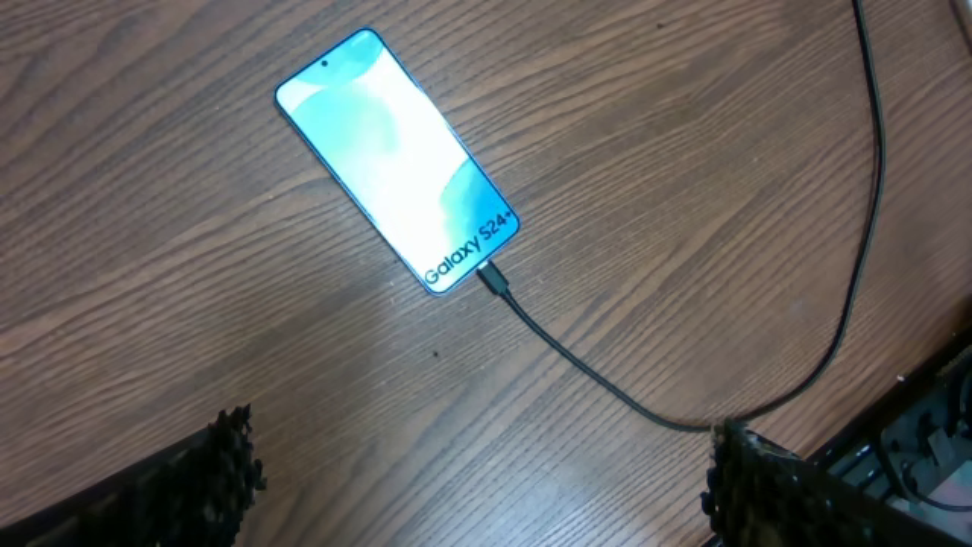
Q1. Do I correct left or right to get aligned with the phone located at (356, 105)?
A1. left

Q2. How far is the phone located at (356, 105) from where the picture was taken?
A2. 29.8 centimetres

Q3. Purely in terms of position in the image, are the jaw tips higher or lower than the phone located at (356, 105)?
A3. lower

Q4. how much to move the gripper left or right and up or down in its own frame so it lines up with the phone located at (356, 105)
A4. left by 7.9 centimetres / up by 3.2 centimetres

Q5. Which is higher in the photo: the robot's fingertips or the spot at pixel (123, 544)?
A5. the robot's fingertips

